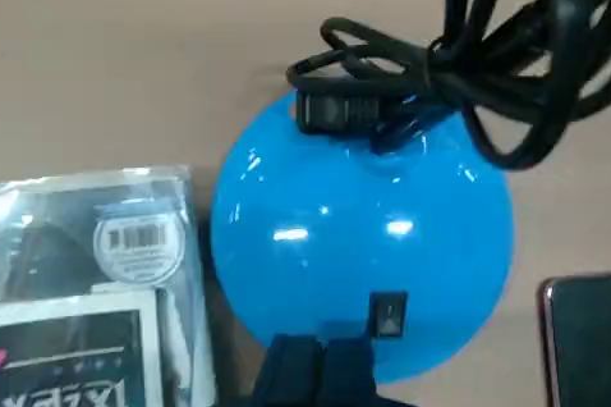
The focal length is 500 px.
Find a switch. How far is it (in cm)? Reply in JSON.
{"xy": [387, 314], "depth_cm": 19.3}
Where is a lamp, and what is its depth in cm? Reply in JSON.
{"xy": [362, 237], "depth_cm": 21.9}
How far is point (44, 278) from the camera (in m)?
0.191
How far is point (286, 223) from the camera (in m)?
0.211
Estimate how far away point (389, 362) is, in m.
0.218
